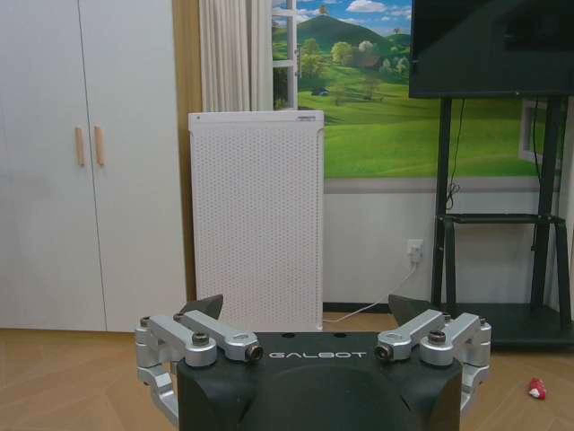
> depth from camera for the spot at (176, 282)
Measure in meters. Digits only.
1.58
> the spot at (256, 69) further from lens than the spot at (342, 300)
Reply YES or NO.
NO
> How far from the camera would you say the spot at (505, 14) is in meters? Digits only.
1.53
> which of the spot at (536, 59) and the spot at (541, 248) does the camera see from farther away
spot at (541, 248)
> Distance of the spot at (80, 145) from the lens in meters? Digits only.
1.52
